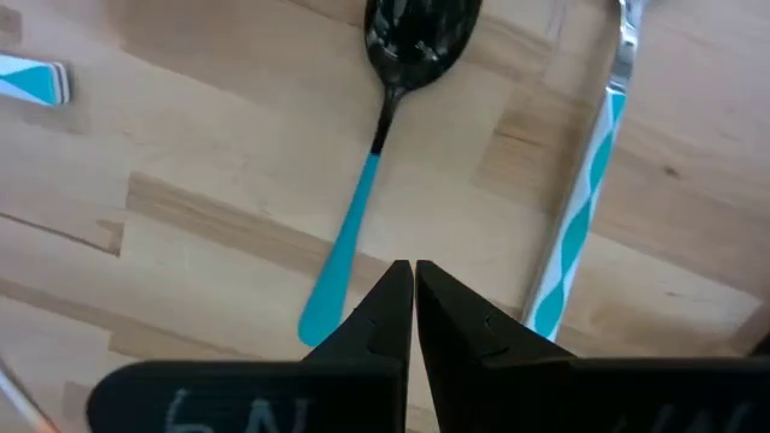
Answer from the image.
Does the extended centerline of the gripper come within 4.1 centimetres of the dark spoon?
nope
